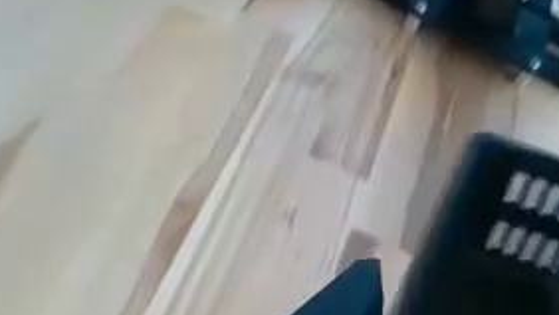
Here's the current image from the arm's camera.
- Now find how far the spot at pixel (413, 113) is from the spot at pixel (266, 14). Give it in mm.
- 128 mm
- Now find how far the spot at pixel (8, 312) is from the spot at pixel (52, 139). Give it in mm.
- 99 mm
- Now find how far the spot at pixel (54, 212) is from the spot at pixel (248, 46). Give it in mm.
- 172 mm
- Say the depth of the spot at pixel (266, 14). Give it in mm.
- 481 mm
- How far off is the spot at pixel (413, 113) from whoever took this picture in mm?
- 462 mm
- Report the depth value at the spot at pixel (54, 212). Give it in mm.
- 363 mm
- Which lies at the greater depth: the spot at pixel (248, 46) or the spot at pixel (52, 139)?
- the spot at pixel (248, 46)
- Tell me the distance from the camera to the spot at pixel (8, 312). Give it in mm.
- 332 mm
